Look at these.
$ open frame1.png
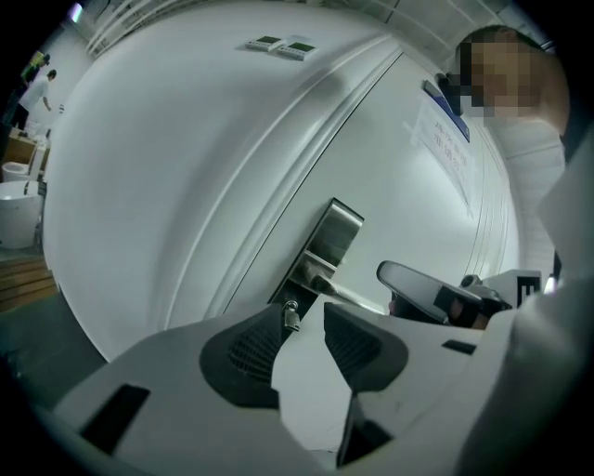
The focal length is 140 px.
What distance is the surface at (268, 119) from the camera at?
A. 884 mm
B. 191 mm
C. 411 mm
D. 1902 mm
B.
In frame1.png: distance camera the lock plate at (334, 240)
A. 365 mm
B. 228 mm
B.
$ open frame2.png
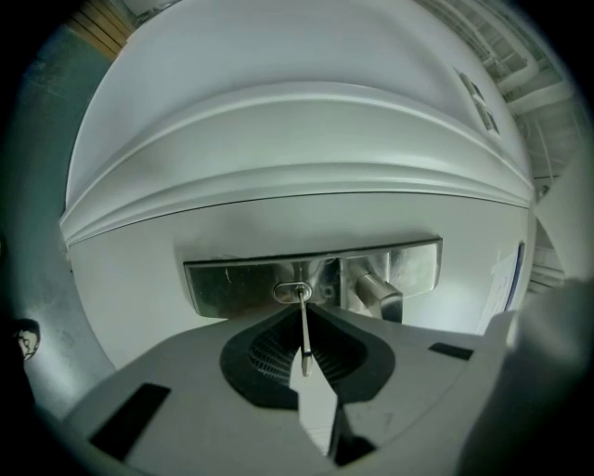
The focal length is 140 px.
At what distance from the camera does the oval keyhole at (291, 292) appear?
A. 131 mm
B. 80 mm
A.
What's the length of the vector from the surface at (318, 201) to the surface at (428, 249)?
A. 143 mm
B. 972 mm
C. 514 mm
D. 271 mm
A.
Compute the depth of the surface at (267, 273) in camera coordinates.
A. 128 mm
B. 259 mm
A.
